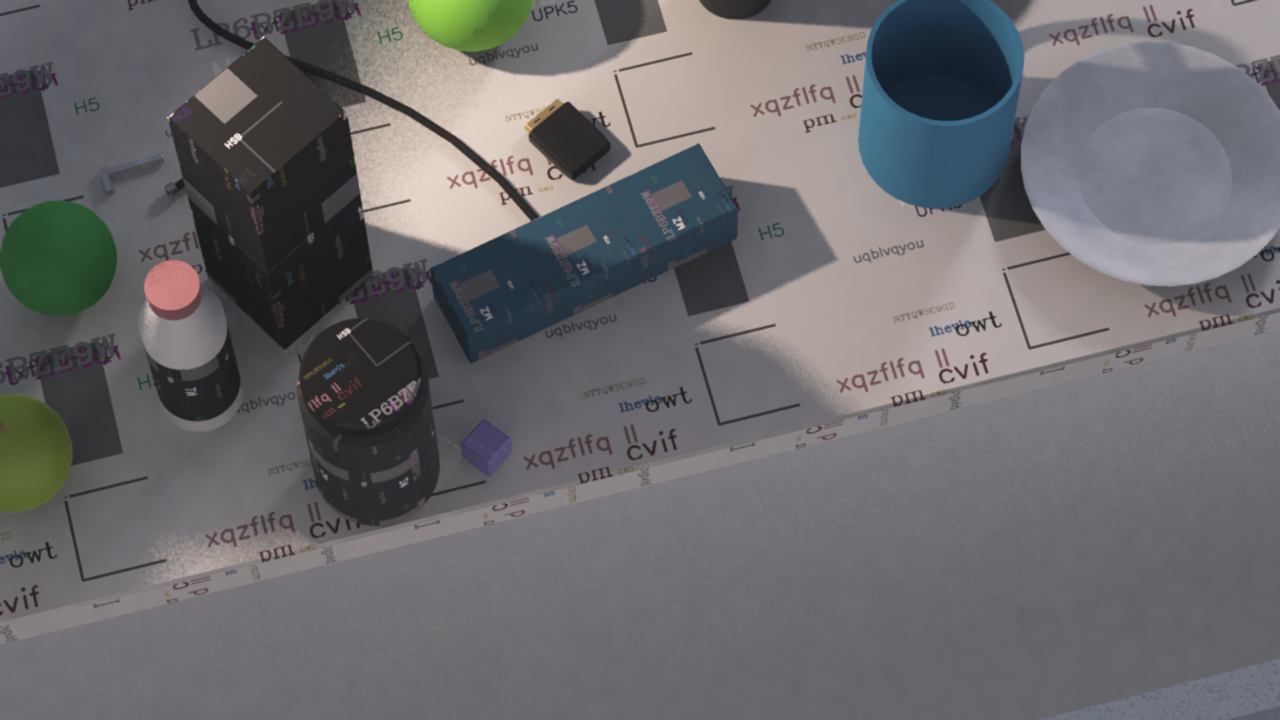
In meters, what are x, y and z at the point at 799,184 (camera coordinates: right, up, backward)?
(0.094, 0.103, -2.277)

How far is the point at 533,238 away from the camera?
2.22 metres

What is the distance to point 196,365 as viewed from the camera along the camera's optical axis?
7.002ft

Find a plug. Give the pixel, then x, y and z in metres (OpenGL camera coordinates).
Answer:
(567, 138), at (-0.043, 0.130, -2.278)

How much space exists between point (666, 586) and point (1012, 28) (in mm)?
742

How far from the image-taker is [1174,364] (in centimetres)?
289.6

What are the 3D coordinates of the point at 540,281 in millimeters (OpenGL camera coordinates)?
(-57, 45, -2208)

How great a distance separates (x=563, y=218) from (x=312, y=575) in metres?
0.68

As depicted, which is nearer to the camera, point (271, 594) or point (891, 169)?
point (891, 169)

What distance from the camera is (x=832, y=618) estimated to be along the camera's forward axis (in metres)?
2.81

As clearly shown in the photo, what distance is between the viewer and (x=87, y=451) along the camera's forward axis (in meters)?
2.21

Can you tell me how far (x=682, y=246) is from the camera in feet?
7.33

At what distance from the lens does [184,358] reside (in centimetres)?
212.3

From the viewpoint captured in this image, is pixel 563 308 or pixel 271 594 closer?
pixel 563 308

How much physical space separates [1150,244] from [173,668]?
2.909 feet

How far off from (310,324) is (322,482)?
0.389ft

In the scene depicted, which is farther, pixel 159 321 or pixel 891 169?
pixel 891 169

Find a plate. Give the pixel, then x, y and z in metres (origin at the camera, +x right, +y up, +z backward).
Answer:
(1155, 163), at (0.303, 0.115, -2.276)

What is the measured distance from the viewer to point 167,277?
2.10 meters
